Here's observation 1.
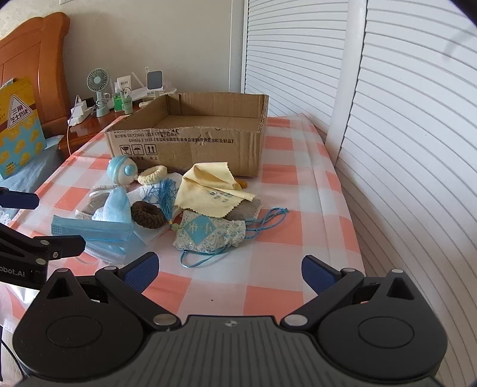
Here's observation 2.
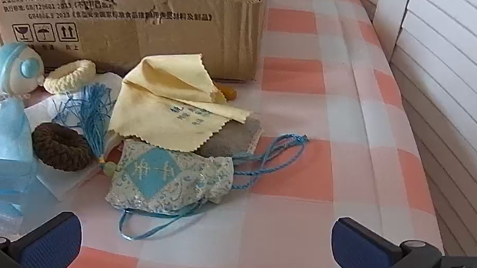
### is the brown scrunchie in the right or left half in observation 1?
left

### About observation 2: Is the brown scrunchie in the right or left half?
left

